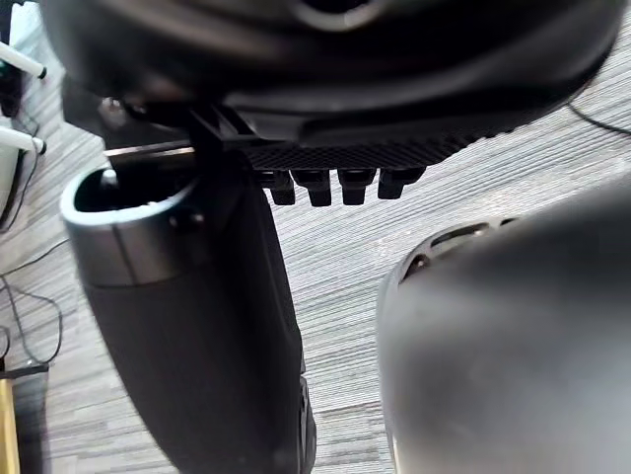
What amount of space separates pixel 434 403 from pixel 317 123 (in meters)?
0.073

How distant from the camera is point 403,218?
0.574 m

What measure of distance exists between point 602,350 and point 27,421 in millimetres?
1526

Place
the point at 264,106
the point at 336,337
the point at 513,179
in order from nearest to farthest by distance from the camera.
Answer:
the point at 264,106 < the point at 513,179 < the point at 336,337

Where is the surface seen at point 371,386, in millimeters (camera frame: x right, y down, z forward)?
(94, 271, 555)

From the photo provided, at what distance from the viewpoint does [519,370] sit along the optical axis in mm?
69

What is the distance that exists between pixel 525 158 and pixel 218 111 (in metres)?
0.596

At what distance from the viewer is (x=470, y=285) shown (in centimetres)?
10.4

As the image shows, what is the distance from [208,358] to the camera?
0.053 meters

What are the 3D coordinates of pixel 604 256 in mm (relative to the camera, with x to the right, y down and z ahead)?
(141, 7, 146)

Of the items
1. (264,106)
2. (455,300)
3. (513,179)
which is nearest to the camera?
(264,106)

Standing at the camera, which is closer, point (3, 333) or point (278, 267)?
point (278, 267)

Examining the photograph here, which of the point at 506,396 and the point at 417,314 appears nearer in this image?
the point at 506,396

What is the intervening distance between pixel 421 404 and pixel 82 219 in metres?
0.085

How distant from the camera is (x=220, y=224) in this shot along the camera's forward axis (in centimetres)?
5.1

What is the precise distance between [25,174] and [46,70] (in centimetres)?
43.8

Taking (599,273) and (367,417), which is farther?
(367,417)

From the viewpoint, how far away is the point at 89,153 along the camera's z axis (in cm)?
101.9

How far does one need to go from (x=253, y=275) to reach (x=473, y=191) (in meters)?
0.560

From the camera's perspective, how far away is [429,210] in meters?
0.557

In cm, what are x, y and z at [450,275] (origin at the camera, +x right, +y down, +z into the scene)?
(6.0, 1.5, 13.7)

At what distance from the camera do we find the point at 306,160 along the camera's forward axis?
0.242 feet

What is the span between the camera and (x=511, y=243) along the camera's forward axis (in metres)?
0.139
